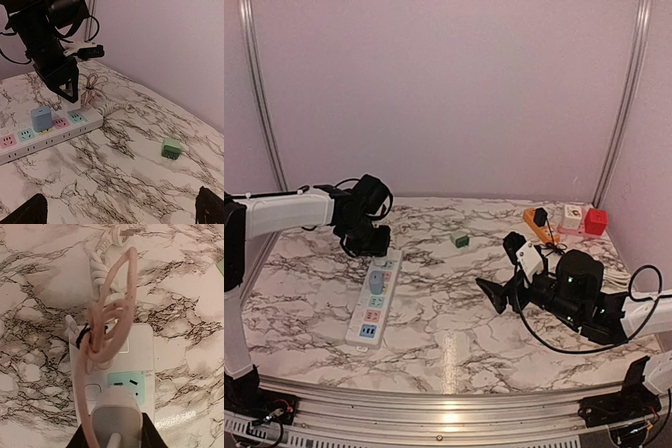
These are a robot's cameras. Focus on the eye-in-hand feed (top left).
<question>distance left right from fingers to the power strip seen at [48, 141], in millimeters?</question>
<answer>146 left</answer>
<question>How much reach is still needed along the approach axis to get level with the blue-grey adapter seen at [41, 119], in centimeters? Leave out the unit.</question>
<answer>22.8</answer>
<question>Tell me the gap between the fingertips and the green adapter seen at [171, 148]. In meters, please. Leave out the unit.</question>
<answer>0.302</answer>
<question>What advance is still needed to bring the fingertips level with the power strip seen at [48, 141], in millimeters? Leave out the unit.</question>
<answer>219</answer>
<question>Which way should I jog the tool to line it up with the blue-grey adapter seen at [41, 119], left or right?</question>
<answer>left</answer>
